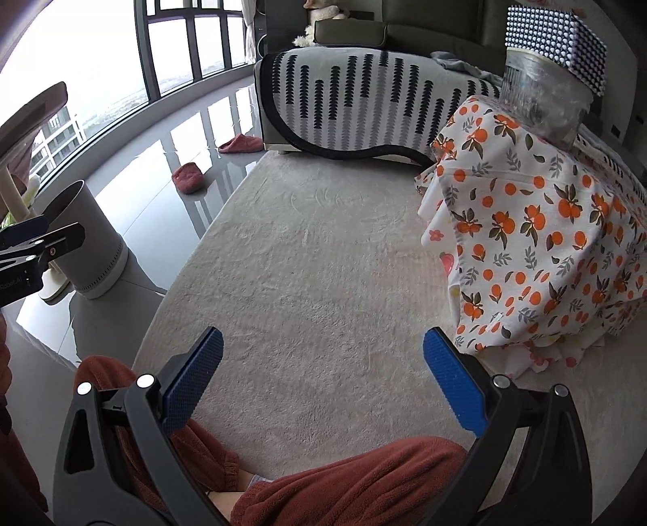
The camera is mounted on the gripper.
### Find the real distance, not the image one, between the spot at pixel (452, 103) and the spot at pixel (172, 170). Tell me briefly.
116.2 cm or so.

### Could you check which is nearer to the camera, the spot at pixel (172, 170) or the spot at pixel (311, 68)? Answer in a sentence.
The spot at pixel (311, 68) is closer to the camera.

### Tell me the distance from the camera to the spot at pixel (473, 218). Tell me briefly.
Somewhere near 36.8 cm.

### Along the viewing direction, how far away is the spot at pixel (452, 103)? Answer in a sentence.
That's 57.7 cm.

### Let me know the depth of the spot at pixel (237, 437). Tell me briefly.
About 34.5 cm.

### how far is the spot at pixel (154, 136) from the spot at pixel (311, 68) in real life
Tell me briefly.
About 146.9 cm apart.

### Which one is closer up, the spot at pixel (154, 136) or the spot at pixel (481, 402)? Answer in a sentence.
The spot at pixel (481, 402) is the nearer one.

